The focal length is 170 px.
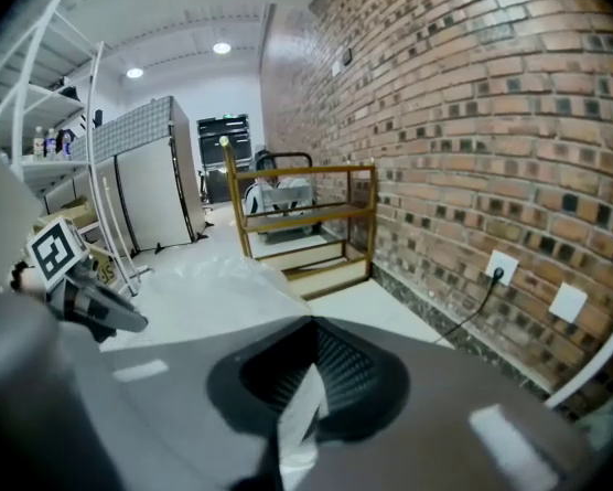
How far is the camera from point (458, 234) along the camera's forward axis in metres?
0.453

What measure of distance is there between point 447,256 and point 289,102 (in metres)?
2.474

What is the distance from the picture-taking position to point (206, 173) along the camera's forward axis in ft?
15.786

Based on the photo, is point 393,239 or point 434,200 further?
point 393,239

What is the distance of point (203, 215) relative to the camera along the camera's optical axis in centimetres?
241.0

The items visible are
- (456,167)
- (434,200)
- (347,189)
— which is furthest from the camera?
(347,189)

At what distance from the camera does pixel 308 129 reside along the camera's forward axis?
146.9 centimetres

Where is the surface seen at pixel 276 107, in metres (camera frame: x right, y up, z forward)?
(-0.590, 2.571, 2.555)

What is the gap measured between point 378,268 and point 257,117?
20.006ft

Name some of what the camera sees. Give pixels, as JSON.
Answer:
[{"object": "bag", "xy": [213, 294]}]

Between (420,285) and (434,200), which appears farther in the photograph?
(420,285)

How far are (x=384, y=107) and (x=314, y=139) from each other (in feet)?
2.981

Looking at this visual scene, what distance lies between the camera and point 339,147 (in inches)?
41.28

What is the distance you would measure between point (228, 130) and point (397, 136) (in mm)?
6146

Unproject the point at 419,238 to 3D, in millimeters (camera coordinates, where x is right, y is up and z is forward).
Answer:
(477, 25, 622)

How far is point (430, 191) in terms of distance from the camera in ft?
1.715

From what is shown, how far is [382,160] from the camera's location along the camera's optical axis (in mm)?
719

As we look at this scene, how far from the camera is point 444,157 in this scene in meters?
0.427
